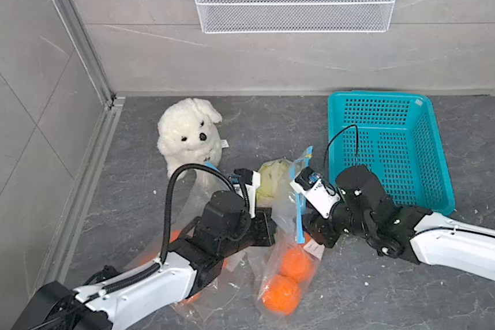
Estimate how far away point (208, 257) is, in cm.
64.4
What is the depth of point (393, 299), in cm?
86.3
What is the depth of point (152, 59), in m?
1.18
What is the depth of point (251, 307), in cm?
83.8
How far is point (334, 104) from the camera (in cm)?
107.6
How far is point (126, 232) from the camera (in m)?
0.97
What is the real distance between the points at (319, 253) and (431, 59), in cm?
65.5
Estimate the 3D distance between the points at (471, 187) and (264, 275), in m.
0.56
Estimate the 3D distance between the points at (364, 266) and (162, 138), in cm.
51.6
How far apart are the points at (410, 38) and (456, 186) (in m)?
0.40
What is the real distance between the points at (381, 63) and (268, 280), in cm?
68.1
